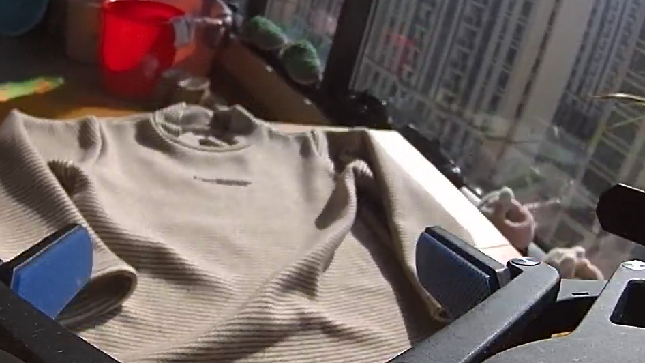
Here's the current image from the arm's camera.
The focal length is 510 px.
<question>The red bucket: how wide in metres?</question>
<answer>Approximately 0.291m</answer>
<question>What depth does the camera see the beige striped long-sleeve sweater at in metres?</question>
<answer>Approximately 0.421m</answer>
